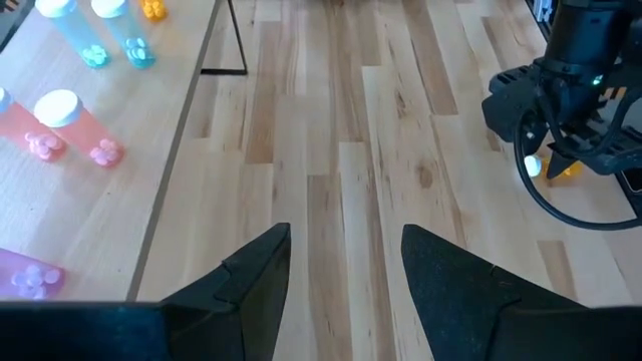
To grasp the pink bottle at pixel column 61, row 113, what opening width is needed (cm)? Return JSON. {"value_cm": 2.6}
